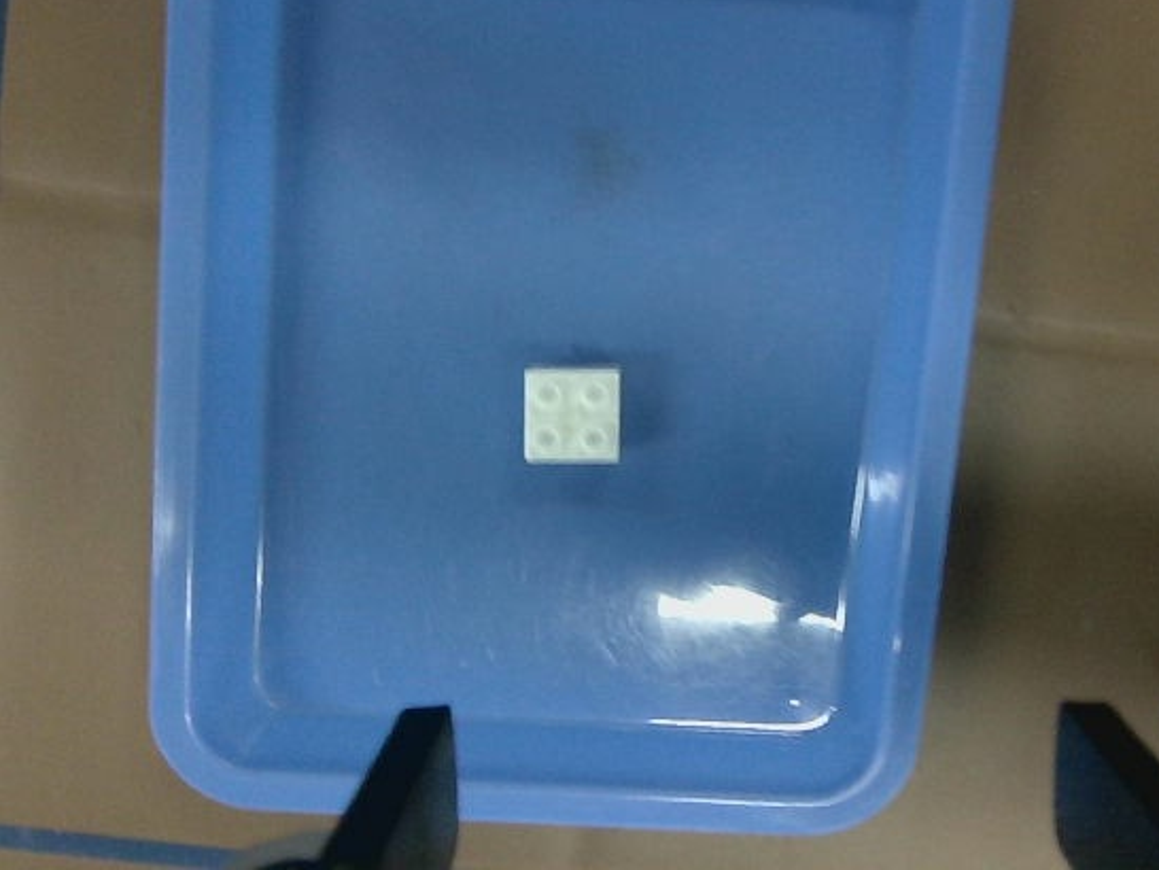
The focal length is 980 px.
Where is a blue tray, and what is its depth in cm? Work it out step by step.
Position in the image: (646, 117)
Opposite edges: (161, 319), (967, 346)
Span in the image = sqrt((967 - 161)**2 + (346 - 319)**2) = 806 px
Actual span ~ 27.2 cm
Depth = focal length * actual span / span in the image = 980 * 27.2 / 806 = 33.1 cm
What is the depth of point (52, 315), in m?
0.352
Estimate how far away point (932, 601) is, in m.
0.354
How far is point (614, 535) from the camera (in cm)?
37.2
